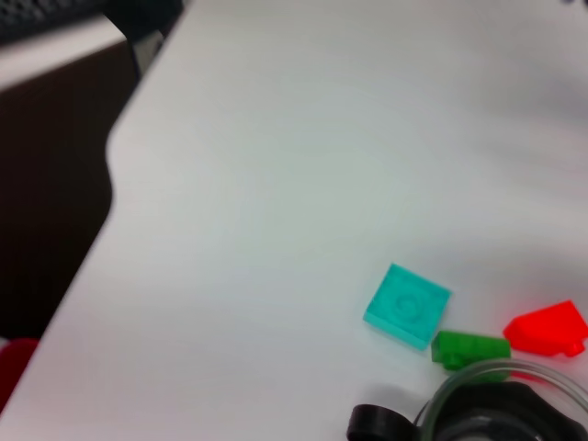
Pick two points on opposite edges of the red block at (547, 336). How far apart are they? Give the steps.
Real span ≈ 2.1 cm
Opposite edges: (539, 310), (553, 355)
Apparent span = √((553 - 539)² + (355 - 310)²) = 47 px
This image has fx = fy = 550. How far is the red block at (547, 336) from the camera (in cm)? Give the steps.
Distance = focal length × real span / apparent span = 550 × 2.1 / 47 = 24.6 cm
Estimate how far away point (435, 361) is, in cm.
25.8
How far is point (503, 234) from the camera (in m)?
0.302
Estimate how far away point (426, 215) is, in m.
0.307
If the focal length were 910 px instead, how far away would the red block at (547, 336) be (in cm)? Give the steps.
Distance = focal length × real span / apparent span = 910 × 2.1 / 47 = 40.7 cm
